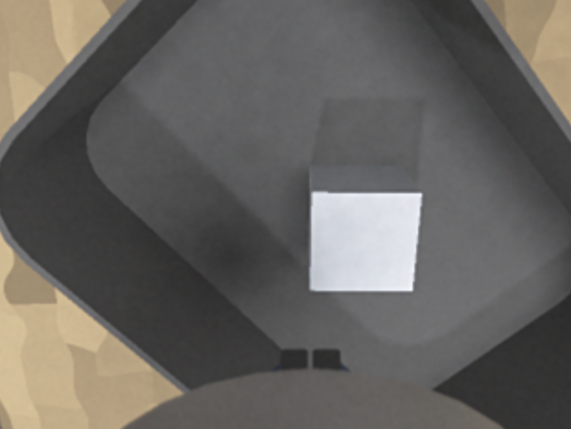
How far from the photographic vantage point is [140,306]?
0.217 metres

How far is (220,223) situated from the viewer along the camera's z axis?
26.8cm

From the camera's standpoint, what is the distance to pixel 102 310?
197mm

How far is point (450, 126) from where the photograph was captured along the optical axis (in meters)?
0.248

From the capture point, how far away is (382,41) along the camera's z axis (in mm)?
237

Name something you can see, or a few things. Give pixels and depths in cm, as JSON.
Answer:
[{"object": "bin", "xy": [339, 83], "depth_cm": 24.3}, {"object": "cube", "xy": [361, 229], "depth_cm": 22.0}]

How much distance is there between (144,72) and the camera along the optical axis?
24.4cm

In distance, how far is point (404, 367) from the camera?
29.4 cm
